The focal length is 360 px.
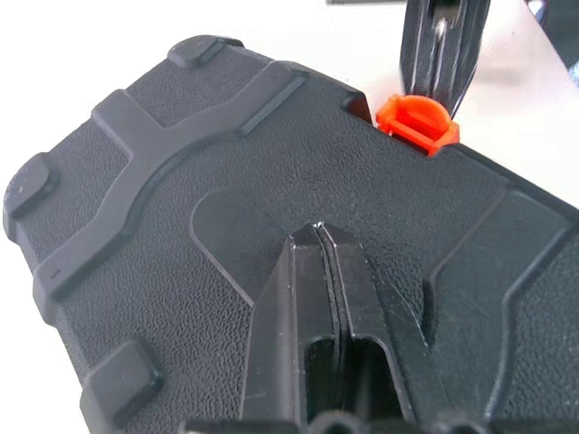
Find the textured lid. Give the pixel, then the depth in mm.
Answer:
[227, 163], 140 mm

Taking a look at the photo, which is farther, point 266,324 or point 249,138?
point 249,138

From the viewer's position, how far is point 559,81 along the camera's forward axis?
17.4 centimetres

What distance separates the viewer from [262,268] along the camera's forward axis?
0.11m

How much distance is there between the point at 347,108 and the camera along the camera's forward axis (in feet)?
0.46

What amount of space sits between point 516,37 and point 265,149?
0.16 m

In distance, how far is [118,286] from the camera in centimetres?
12.1

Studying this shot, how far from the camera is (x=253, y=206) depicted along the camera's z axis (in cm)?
12.4

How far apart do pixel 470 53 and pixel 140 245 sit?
142 mm

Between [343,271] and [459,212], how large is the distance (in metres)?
0.06

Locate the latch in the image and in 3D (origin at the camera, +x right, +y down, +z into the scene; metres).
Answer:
[416, 120], at (0.045, -0.034, 0.125)

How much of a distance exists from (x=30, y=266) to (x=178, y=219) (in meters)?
0.07

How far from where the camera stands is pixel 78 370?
0.367 ft

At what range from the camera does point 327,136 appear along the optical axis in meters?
0.14

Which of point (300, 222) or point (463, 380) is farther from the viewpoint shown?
point (300, 222)

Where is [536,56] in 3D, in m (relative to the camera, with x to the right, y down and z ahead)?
(0.129, -0.084, 0.185)

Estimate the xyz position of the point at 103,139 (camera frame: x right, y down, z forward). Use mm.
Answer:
(-83, -35, 159)

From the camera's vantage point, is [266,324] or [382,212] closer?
[266,324]

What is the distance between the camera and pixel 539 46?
188mm
